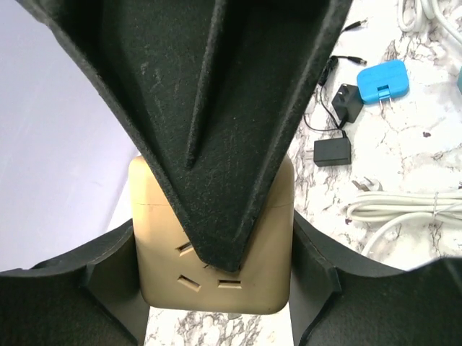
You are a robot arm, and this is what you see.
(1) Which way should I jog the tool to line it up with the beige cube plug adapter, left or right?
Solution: left
